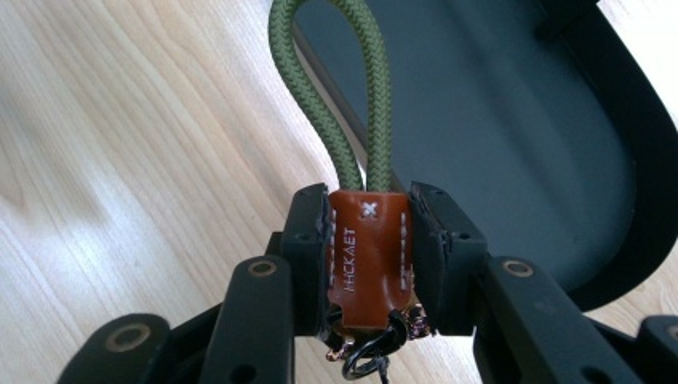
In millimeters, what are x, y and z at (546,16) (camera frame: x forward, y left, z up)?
(226, -136, 115)

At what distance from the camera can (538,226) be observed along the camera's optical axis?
0.710 ft

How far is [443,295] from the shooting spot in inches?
3.03

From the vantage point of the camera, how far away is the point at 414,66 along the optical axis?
0.219 m

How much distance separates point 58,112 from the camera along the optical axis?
20.4cm

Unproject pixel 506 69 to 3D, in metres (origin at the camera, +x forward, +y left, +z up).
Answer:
(0.223, -0.108, 0.079)

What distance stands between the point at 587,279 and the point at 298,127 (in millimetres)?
203

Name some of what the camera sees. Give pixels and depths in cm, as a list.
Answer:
- brown leather key fob [363,256]: 9.2 cm
- black oval tray [512,120]: 22.1 cm

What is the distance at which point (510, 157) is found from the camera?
0.219 m

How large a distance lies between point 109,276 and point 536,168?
0.266 meters

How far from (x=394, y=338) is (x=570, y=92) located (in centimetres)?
21.6

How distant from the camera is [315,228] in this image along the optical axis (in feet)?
0.261

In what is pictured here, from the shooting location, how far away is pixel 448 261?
75mm

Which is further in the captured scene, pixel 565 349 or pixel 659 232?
pixel 659 232

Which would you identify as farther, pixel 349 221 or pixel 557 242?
pixel 557 242

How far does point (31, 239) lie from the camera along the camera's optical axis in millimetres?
198

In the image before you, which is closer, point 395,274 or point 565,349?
point 565,349

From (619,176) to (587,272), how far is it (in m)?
0.066
